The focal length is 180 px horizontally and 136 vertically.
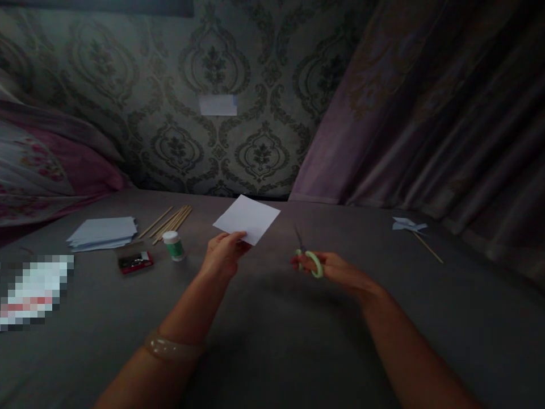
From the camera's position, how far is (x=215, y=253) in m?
0.275

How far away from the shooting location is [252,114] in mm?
640

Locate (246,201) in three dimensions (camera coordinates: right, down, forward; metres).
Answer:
(-0.053, -0.008, 0.364)

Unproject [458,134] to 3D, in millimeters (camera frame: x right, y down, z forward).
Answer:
(552, -275, 598)

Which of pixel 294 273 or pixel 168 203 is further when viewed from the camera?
pixel 168 203

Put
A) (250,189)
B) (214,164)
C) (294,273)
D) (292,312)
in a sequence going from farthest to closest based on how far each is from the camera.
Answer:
(250,189) → (214,164) → (294,273) → (292,312)

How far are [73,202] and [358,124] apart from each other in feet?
2.990

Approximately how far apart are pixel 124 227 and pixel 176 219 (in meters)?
0.133

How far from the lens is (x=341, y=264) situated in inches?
11.46

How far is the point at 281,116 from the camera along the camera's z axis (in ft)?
2.106

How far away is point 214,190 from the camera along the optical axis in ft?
2.901

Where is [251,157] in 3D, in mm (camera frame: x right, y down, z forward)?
(-88, -254, 744)

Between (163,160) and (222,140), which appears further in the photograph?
(163,160)

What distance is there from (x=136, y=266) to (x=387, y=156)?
0.816 meters

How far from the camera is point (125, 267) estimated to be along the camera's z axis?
36.1cm

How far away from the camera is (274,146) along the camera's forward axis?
0.709 metres

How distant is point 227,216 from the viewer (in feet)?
1.169

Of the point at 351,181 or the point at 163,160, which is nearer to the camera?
the point at 351,181

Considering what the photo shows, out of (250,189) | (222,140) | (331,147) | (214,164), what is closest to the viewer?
(331,147)

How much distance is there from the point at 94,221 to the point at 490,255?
1110 millimetres

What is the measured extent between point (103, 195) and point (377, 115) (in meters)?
0.940

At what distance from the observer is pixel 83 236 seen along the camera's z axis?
1.376ft

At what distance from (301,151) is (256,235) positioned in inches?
21.13
